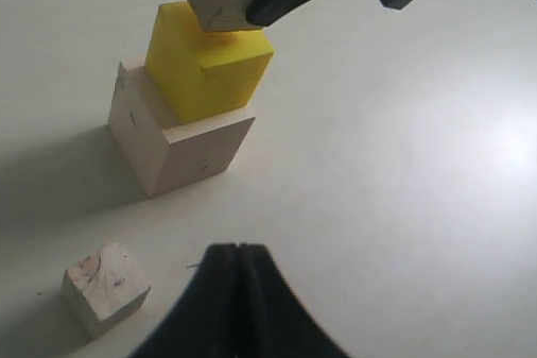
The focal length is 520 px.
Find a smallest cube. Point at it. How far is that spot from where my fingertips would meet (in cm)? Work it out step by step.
Where the fingertips would meet: at (244, 283), depth ≈ 12.0 cm
Smallest cube: at (106, 287), depth ≈ 32.9 cm
Ahead = object depth - fingertip depth = 32.9 - 12.0 = 20.9 cm
Right of the fingertips ≈ -8.3 cm
Down from the fingertips ≈ 5.8 cm
Total distance = √(ahead² + right² + down²) = √(20.9² + (-8.3)² + 5.8²) = 23.2 cm
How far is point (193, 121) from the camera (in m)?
0.375
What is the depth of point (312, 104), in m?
0.545
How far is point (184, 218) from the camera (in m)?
0.419
